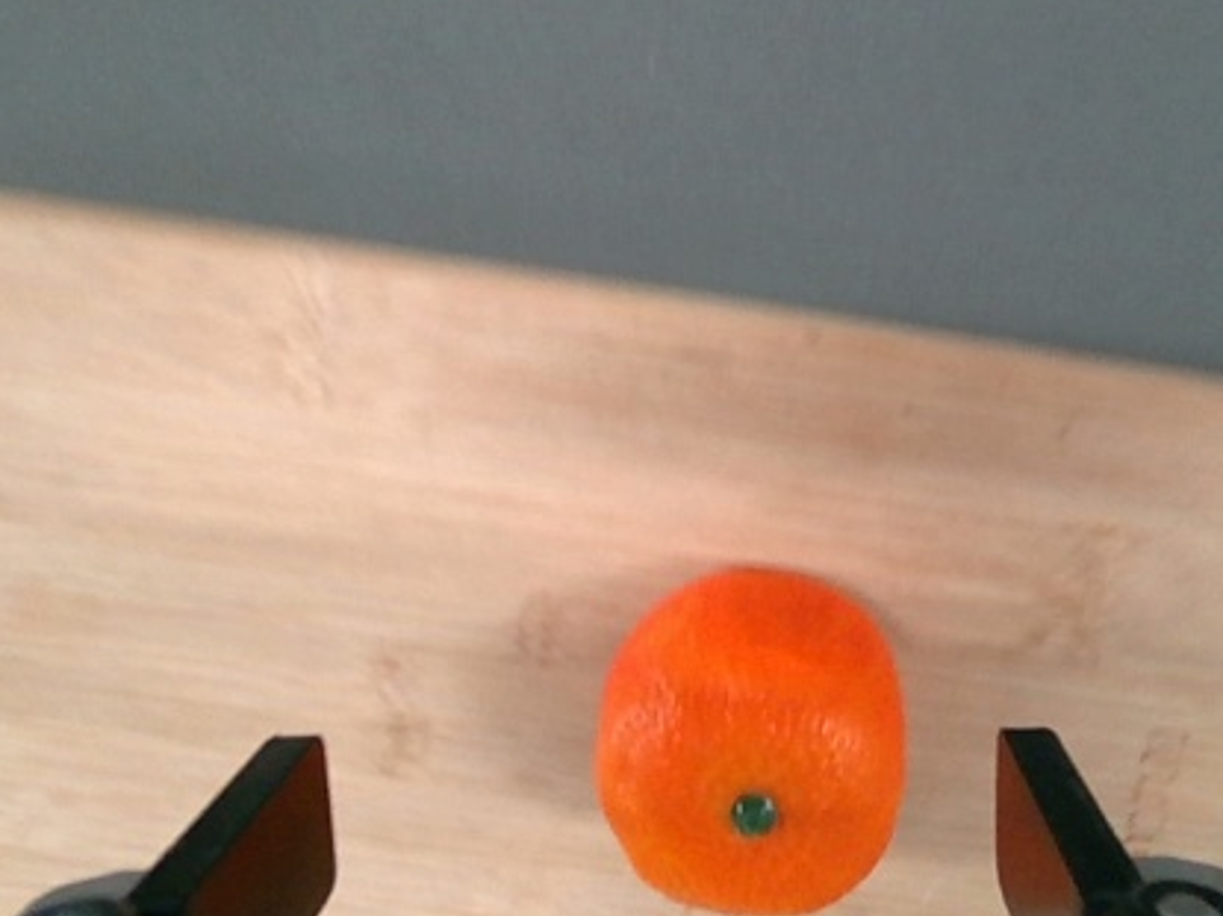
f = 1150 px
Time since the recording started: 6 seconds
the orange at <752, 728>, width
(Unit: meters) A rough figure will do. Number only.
0.06
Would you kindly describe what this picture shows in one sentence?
An orange citrus fruit with a small green stem spot sits on a light wooden surface between two dark gripper fingers, with a plain grey area behind it.
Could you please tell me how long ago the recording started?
6 seconds
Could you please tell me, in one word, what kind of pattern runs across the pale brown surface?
Woodgrain
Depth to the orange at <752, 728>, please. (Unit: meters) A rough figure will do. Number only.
0.22
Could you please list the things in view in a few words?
Orange fruit, wooden surface, gripper fingers, grey background
